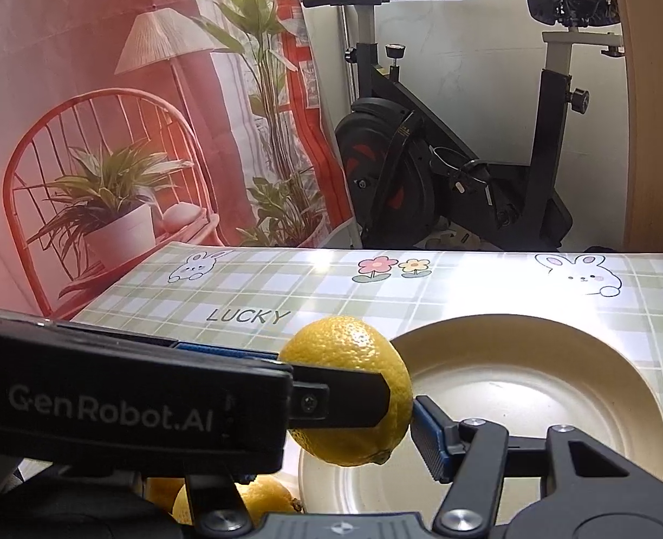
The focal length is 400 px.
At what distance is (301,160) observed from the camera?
107.8 centimetres

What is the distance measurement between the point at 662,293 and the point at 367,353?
284 mm

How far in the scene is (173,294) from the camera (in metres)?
0.458

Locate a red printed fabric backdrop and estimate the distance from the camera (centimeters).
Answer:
(90, 125), 59.5 centimeters

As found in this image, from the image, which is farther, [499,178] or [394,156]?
[394,156]

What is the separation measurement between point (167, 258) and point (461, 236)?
36.55 inches

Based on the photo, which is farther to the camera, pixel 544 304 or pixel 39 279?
pixel 39 279

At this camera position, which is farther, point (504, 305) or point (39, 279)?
point (39, 279)

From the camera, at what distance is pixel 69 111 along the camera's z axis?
0.561 m

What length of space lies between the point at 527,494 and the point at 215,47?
0.906 meters

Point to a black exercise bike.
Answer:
[459, 153]

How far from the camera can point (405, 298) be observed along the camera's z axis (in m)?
0.337

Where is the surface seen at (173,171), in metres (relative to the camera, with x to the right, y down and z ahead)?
(-0.303, -0.192, 0.721)

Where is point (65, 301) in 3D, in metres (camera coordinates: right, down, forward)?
(-0.482, 0.047, 0.616)

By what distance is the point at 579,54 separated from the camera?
31.67 inches

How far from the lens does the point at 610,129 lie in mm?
854

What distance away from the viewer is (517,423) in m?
0.194

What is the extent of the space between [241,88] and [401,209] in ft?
1.977

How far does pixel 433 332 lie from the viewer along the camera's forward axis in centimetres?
25.2
